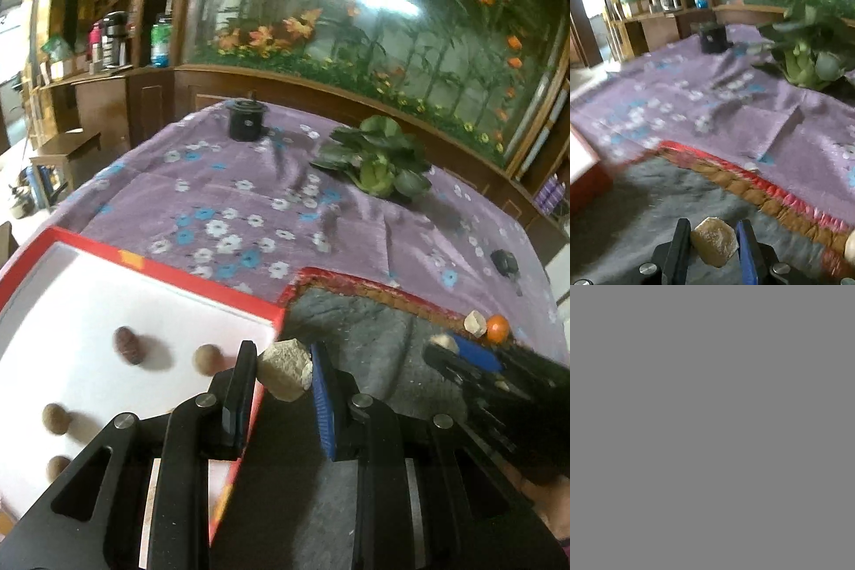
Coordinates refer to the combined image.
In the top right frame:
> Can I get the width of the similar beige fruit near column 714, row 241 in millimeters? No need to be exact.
24 mm
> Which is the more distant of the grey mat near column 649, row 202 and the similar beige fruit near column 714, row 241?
the grey mat
